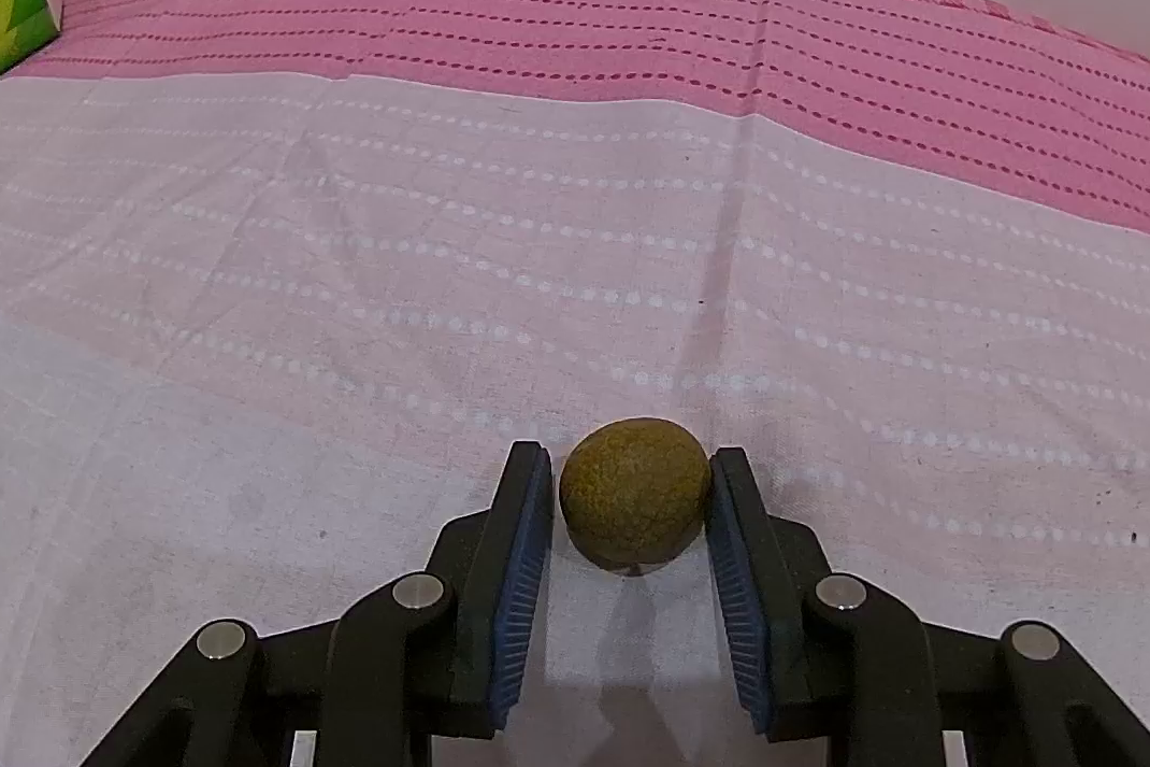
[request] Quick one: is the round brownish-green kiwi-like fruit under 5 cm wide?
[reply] Yep.
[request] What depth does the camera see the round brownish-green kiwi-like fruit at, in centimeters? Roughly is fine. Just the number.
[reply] 11
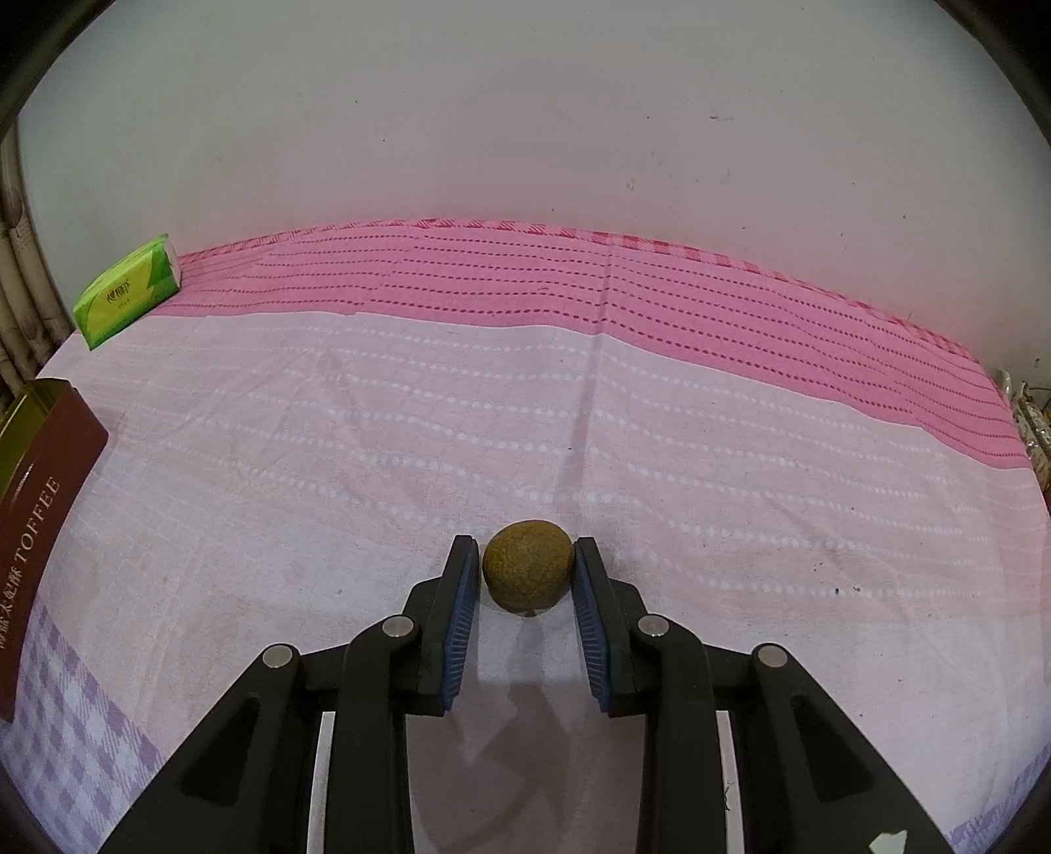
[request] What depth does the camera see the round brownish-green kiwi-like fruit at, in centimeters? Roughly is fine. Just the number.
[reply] 11
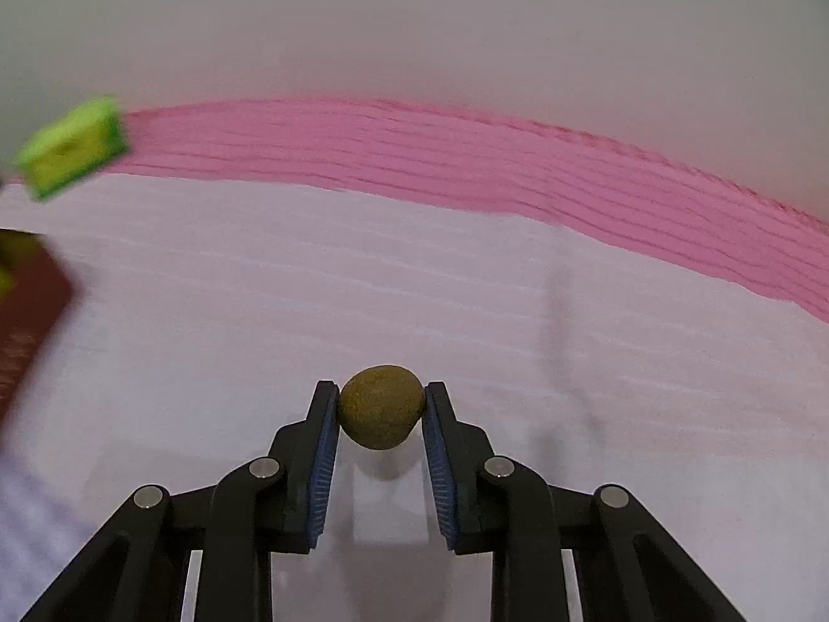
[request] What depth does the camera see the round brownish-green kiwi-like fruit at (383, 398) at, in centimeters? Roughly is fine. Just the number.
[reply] 11
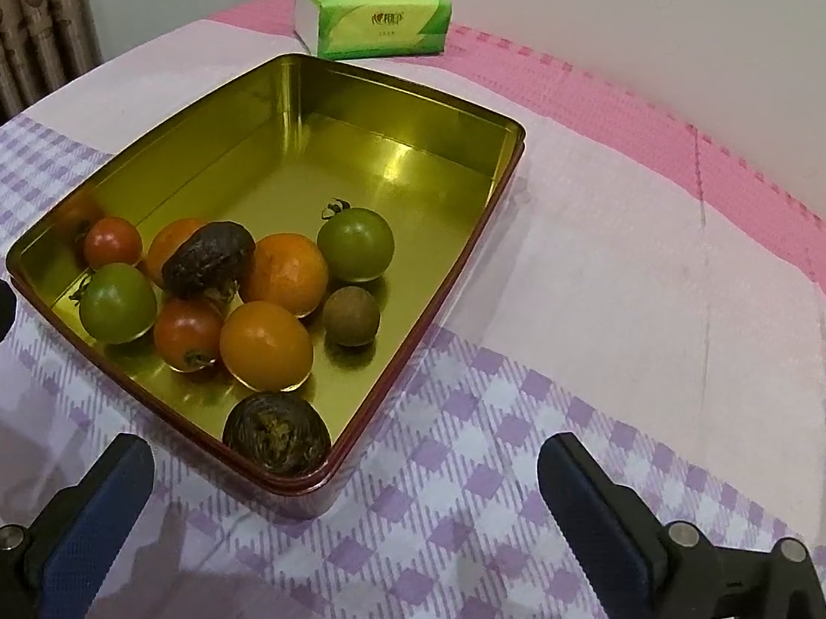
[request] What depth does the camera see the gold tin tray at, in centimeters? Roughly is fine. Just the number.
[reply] 30
